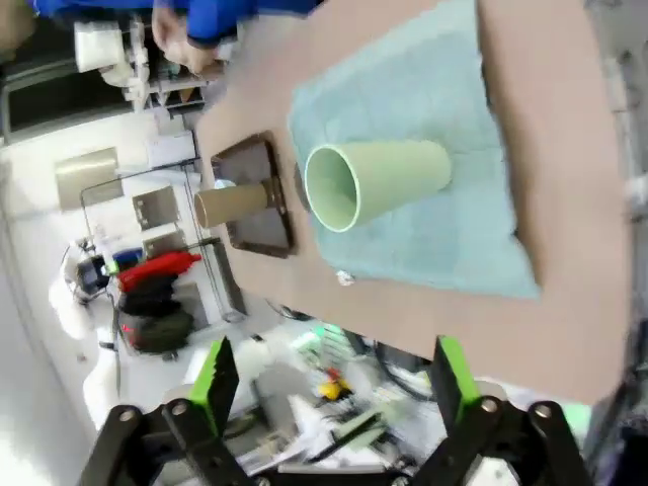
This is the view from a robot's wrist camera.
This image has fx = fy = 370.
Swiping on a touchscreen showing this image from the pale green tumbler at (358, 181) straight over to the tan tumbler at (224, 205), would the swipe go left or right?

Left

If the gripper always grabs whichever remaining object is closest to the camera, would it grab the tan tumbler at (224, 205) later than the pale green tumbler at (358, 181)?

Yes

Turning the picture 90 degrees clockwise into portrait, which half would hold the tan tumbler at (224, 205), the top or bottom?

Top

If the pale green tumbler at (358, 181) were moved to exactly where the tan tumbler at (224, 205) is, would it look bigger in the photo?

No

